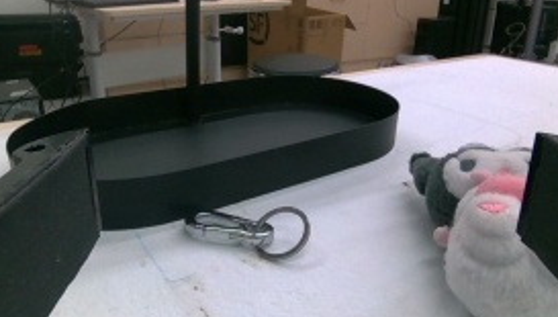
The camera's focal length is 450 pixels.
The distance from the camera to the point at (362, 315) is nineteen centimetres.
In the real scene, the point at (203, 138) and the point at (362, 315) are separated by twenty-one centimetres, point to point.
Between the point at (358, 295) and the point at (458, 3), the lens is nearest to the point at (358, 295).
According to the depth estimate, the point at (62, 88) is two hundred sixty-seven centimetres from the camera.
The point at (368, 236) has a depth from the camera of twenty-four centimetres.
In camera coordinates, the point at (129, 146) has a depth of thirty-four centimetres.
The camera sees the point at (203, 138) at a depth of thirty-six centimetres.
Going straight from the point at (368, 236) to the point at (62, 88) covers two hundred eighty-three centimetres.
